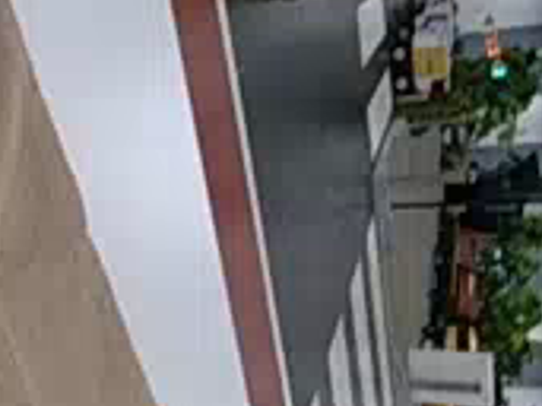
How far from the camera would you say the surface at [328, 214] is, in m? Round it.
5.0 metres from the camera.
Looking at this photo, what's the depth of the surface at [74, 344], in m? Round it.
Depth: 0.4 metres.
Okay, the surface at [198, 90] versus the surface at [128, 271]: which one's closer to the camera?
The surface at [128, 271] is in front.
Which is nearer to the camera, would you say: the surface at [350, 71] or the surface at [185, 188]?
The surface at [185, 188], it seems.
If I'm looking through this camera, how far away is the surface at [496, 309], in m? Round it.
11.3 metres from the camera.
